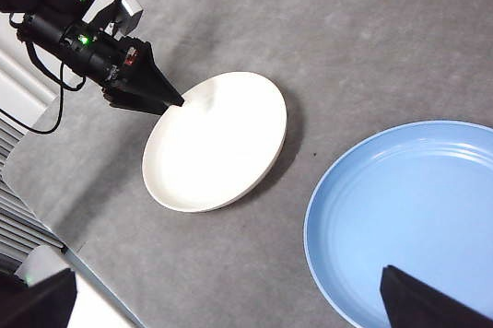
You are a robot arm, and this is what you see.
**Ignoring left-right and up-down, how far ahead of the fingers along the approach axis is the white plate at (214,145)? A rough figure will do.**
about 40 centimeters

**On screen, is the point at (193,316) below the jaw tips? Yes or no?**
yes

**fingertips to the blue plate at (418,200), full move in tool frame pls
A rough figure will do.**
17 centimeters right, 8 centimeters down, 23 centimeters forward

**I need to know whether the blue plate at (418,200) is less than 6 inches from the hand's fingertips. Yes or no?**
no

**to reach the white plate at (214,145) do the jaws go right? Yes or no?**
no

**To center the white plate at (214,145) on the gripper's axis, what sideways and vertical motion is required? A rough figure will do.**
2 centimeters left, 8 centimeters down

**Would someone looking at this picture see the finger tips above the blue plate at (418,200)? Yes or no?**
no

